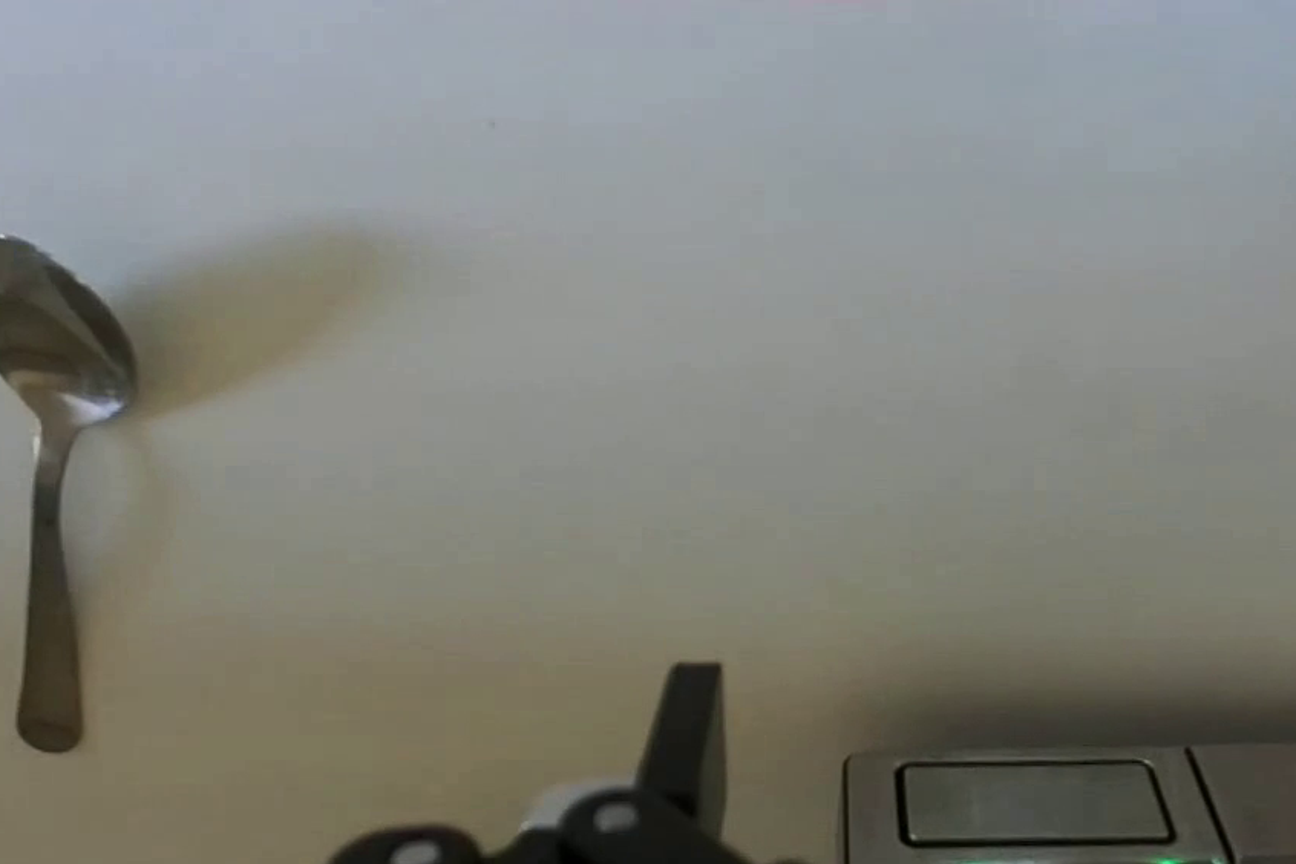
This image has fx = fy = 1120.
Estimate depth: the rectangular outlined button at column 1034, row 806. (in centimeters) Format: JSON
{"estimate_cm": 27.6}
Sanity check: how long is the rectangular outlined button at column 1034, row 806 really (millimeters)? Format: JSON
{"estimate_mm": 65}
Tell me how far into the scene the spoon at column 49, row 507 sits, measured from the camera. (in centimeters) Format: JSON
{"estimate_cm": 28.7}
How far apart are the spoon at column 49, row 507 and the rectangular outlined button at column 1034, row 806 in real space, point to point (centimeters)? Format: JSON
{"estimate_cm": 26.0}
